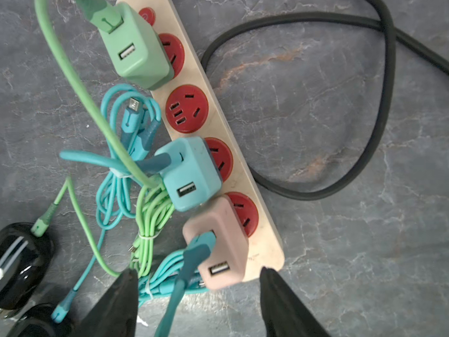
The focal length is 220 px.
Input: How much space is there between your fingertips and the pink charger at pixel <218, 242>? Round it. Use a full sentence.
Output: From the fingertips, the distance to the pink charger at pixel <218, 242> comes to 3cm.
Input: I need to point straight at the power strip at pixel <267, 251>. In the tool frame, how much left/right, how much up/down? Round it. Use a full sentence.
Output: The in-plane displacement from the gripper axis to the power strip at pixel <267, 251> amounts to 5cm to the right and 5cm down.
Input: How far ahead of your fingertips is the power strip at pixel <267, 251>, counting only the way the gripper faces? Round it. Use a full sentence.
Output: In the pointing direction, the distance still to close between the jaws and the power strip at pixel <267, 251> is 6cm.
